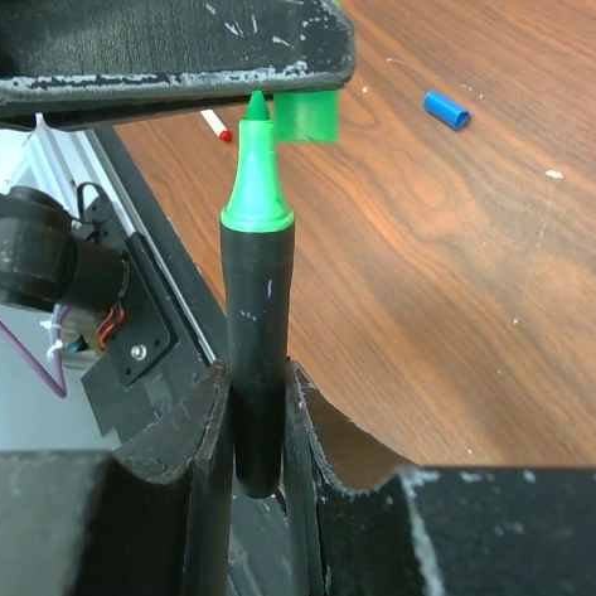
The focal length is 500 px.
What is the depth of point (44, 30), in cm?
9.2
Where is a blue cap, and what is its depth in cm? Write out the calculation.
Location: (439, 106)
Opposite edges: (425, 98), (465, 122)
Apparent size = √((465 − 425)² + (122 − 98)²) = 47 px
True size ≈ 3.2 cm
Depth = focal length × true size ÷ apparent size = 500 × 3.2 ÷ 47 = 34.0 cm
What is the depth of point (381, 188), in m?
0.344
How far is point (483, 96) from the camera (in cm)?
31.7
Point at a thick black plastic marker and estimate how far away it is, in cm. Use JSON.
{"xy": [257, 221], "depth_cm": 10.0}
